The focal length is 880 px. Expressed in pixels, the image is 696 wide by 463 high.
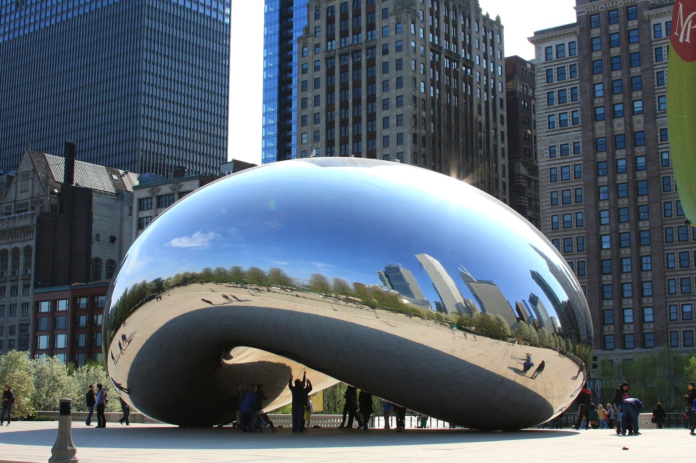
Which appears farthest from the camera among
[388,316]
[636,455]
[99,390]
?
[99,390]

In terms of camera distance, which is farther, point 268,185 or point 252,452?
point 268,185

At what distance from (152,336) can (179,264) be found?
1.83 metres

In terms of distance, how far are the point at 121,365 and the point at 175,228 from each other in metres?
3.53

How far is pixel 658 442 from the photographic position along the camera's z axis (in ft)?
58.3

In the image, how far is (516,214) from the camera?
67.1 ft

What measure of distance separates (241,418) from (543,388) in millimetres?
6943

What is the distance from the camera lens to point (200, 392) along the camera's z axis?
816 inches

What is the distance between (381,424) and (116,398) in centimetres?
2053

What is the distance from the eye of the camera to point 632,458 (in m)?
12.9

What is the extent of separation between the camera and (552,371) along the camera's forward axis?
18359 mm

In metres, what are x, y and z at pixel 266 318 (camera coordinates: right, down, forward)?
(-1.65, 1.75, 17.72)

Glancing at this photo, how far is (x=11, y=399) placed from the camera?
2961 centimetres

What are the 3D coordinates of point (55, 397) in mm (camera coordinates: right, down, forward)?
(-15222, 8623, 45875)

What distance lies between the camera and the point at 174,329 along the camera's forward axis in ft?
61.4

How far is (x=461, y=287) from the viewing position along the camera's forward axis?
678 inches

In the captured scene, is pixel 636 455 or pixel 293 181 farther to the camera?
pixel 293 181

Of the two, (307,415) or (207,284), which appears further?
(307,415)

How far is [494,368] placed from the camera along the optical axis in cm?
1759

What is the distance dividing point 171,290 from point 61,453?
667 cm

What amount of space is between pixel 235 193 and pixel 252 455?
7110 mm

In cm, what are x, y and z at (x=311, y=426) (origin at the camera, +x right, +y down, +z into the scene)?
(-110, 586, 2645)

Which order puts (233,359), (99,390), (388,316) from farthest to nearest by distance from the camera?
(99,390), (233,359), (388,316)
